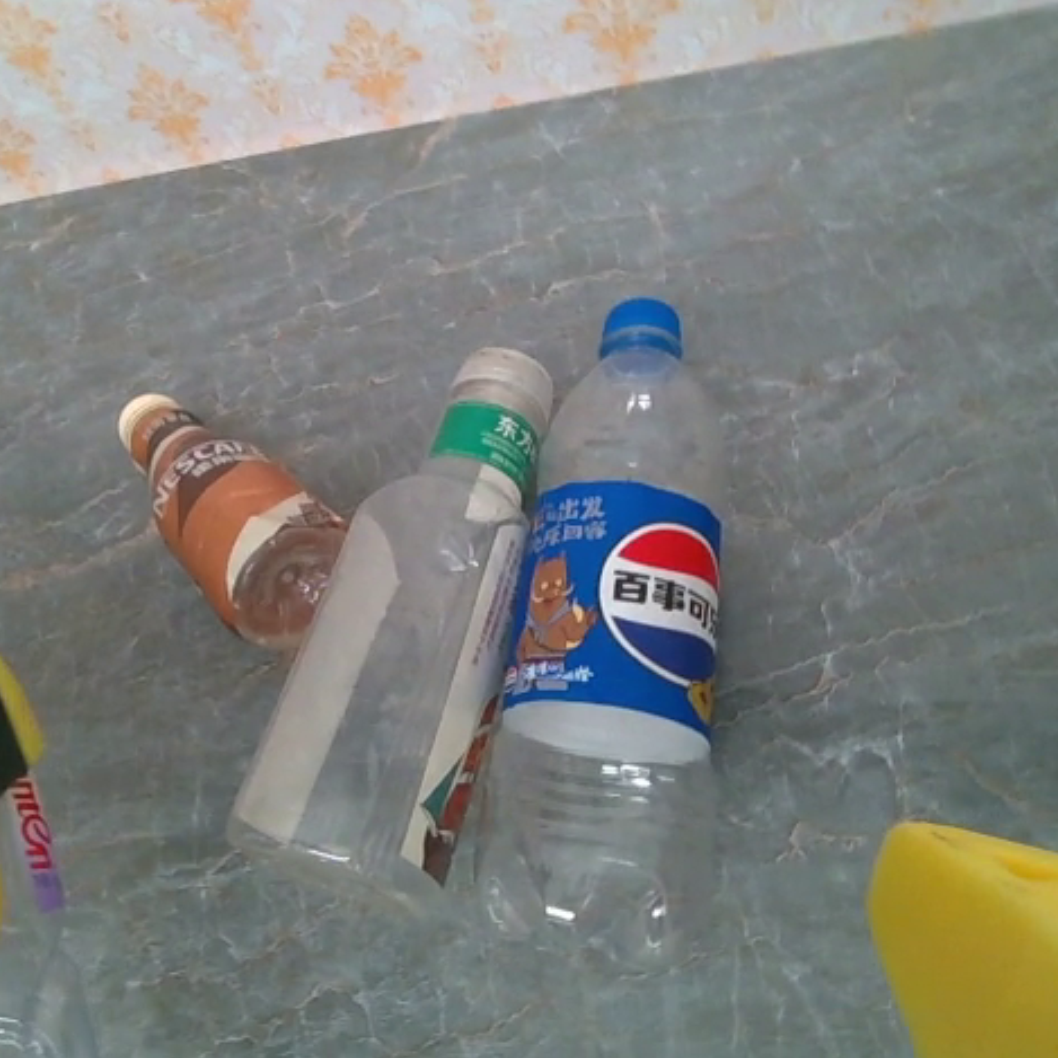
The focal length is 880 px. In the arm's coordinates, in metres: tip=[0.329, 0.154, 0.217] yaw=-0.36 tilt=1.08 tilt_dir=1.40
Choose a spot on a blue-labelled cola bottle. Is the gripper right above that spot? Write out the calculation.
Blue-labelled cola bottle: pixel (621, 630)
Spot straight below the gripper: (660, 1027)
Gap right in the image ≈ 0.009 m (measured parallel to the ground, though from here the point appears left of the landing spot)
Gap up in the image ≈ 0.098 m
Image right, in the arm's axes = (cos(yaw), sin(yaw)) = (cos(-0.36), sin(-0.36)) = (0.936, -0.352)
Image up, in the arm's axes = (-sin(yaw), cos(yaw)) = (0.352, 0.936)
Move = gap right · image right + gap up · image up = 0.009 · (0.936, -0.352) + 0.098 · (0.352, 0.936) = (0.043, 0.089) m
New position = tip + move = (0.329, 0.154) + (0.043, 0.089) = (0.372, 0.243) m
Length of the move = √(0.043² + 0.089²) = 0.099 m
Lined up (within 0.02 m)? 0.099 ≥ 0.02, so no
